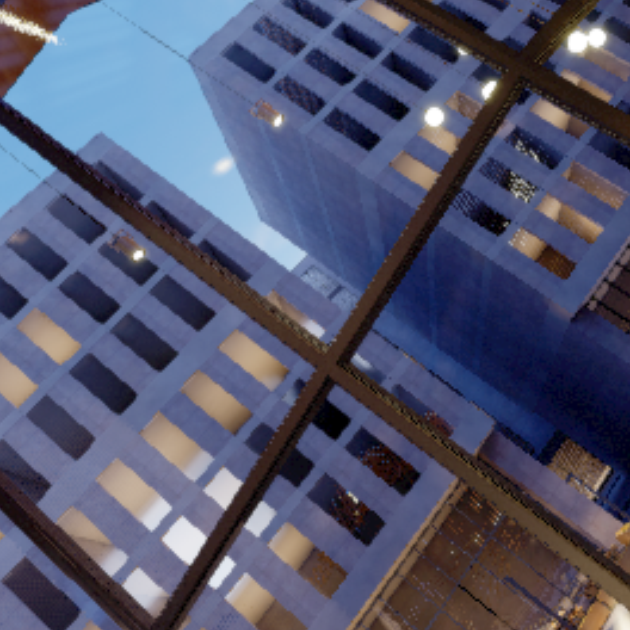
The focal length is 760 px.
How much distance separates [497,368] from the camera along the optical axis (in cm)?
4054

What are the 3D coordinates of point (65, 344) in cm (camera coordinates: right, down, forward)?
(-1014, 100, 3525)

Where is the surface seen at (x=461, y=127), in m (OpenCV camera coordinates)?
(6.51, -8.26, 32.17)

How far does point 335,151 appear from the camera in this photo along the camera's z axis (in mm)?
32688

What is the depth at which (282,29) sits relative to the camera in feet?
124

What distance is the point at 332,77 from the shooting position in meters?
37.8

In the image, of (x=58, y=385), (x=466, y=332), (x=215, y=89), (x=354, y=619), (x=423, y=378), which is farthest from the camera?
(x=466, y=332)

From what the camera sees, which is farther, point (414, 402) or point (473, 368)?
point (473, 368)

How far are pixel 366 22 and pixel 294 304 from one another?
14.5 m

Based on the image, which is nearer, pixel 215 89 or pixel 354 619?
pixel 354 619

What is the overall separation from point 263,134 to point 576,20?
109 feet

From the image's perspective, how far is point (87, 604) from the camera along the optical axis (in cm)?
2776

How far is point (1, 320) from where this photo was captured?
3213cm

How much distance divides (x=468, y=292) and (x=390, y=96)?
1070cm

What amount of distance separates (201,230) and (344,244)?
37.8 ft

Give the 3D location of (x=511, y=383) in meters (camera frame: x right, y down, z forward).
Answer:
(10.86, 3.59, 40.79)

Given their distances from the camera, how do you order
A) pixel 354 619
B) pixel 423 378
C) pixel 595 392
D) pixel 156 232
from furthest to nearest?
pixel 595 392 > pixel 423 378 > pixel 354 619 > pixel 156 232

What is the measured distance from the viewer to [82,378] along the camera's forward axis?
105ft

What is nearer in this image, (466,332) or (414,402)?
(414,402)

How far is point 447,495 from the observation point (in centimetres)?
2835

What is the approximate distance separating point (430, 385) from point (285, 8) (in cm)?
1978

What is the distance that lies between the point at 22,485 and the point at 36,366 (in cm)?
449

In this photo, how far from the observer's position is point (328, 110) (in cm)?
3363
